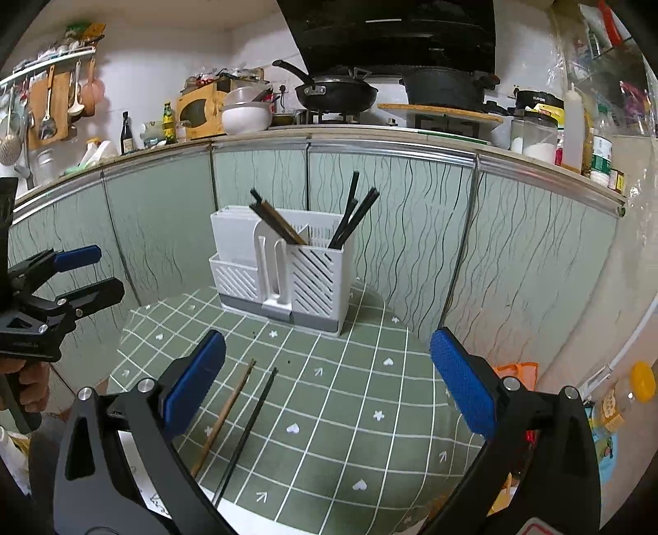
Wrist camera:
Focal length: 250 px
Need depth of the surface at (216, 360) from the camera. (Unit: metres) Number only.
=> 0.095
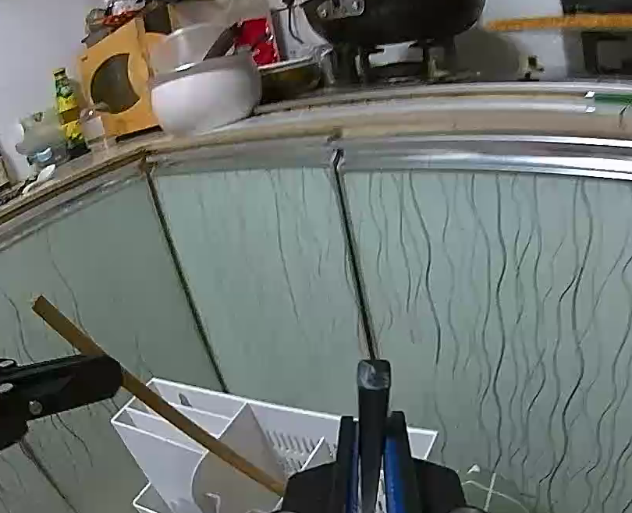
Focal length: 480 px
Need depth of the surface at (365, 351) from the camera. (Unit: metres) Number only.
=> 0.684
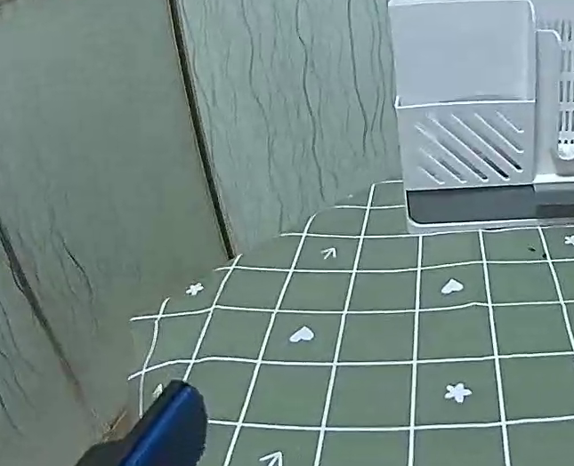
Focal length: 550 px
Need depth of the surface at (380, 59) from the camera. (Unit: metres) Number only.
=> 0.774
